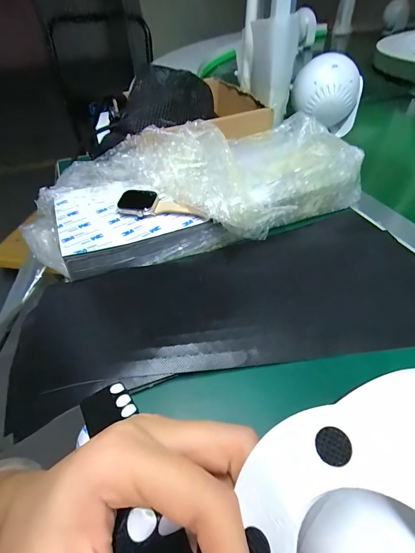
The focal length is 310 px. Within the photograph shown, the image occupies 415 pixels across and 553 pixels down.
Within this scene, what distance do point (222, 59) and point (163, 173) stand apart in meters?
1.07

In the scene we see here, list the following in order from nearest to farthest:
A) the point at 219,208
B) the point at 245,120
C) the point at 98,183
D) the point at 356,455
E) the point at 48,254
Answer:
the point at 356,455 < the point at 219,208 < the point at 48,254 < the point at 98,183 < the point at 245,120

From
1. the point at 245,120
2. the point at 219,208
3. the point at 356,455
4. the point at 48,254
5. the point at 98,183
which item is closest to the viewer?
the point at 356,455

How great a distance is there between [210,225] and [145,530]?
0.26 metres

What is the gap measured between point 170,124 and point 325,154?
0.19 meters

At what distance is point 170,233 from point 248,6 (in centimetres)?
40.7

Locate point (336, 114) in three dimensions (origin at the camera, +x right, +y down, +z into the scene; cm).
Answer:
(22.4, -28.0, 53.2)

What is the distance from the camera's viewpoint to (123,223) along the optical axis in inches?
12.79

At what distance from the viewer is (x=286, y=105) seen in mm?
524

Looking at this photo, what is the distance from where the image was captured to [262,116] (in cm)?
41.5

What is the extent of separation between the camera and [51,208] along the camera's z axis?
359 millimetres

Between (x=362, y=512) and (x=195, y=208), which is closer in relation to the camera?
(x=362, y=512)

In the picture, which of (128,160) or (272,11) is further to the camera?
(272,11)

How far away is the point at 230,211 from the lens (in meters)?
0.29

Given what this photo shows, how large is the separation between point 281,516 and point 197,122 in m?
0.38

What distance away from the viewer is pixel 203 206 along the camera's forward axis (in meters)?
0.31

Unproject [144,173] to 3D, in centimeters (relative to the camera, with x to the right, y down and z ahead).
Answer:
(-7.1, -11.5, 34.4)

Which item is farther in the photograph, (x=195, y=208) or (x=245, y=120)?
(x=245, y=120)

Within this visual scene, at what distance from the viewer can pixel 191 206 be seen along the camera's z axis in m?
0.32

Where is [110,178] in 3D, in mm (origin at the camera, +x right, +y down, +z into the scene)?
(-117, -119, 373)

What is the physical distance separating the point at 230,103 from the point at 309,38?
1.05m

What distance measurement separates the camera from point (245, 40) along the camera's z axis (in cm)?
47.5

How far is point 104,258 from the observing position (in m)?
0.30
